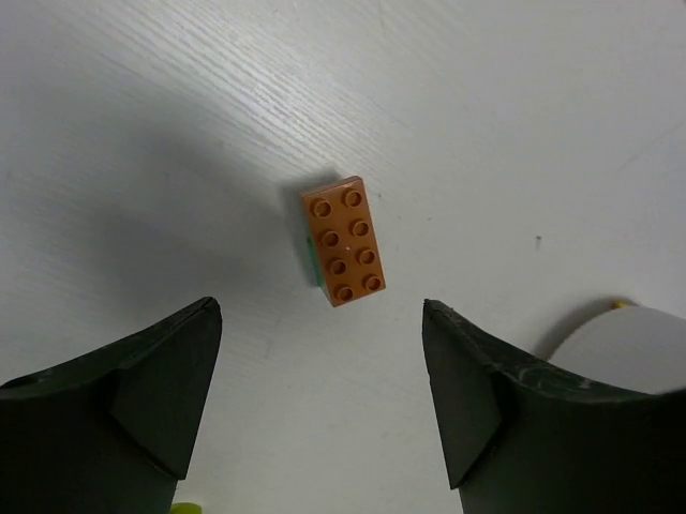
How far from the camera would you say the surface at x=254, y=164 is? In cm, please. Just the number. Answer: 21.7
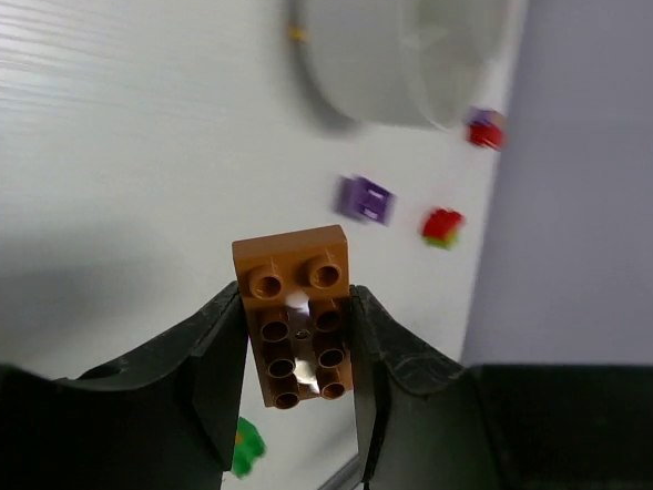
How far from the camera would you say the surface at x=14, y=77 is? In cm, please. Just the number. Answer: 17.5
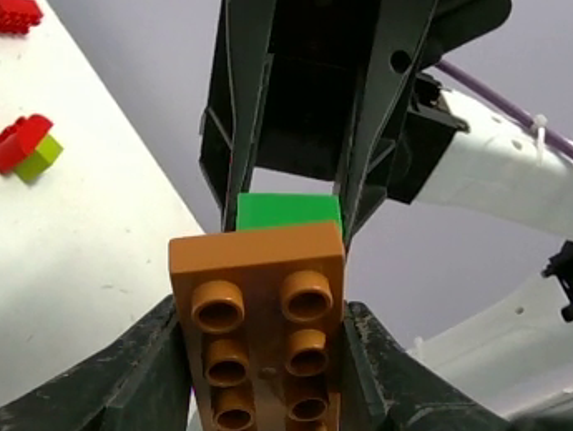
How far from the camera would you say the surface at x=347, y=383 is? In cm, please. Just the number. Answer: 11.4
